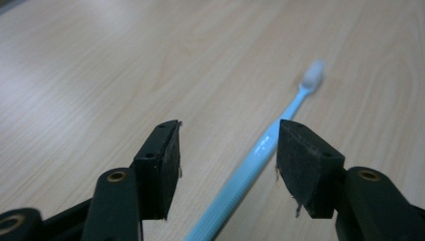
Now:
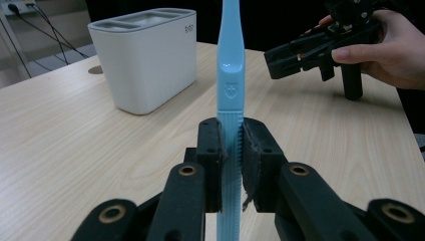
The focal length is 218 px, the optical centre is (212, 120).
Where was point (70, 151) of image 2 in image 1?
[138, 18]
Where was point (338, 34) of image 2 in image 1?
out of view
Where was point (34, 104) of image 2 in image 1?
out of view
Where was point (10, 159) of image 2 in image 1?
[95, 27]
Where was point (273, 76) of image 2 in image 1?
out of view
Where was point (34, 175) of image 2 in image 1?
[117, 35]
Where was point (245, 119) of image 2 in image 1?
on the gripper
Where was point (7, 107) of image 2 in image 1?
out of view
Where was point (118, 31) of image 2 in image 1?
out of view
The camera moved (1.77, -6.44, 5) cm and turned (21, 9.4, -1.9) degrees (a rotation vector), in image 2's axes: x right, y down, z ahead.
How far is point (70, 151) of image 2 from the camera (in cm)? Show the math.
In image 1: (138, 18)
Lens distortion: small
Corrected for the turn = (138, 18) rotated by (-21, -9.4, 1.9) degrees = (107, 98)
Disparity in y = 98 - 151 = -53 px
Pixels from centre = 98 - 120 = -22 px
Depth = (focal length * move down - pixels from centre * move ahead) / disparity = (218 * (-6.44) - (-22) * 5) / (-53) = (-1403.92 - (-110)) / (-53) = -1293.92 / (-53) = 24.4 cm
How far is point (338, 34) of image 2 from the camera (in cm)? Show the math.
In image 1: out of view, so can't triangulate
Depth by eye ≈ 28.6 cm
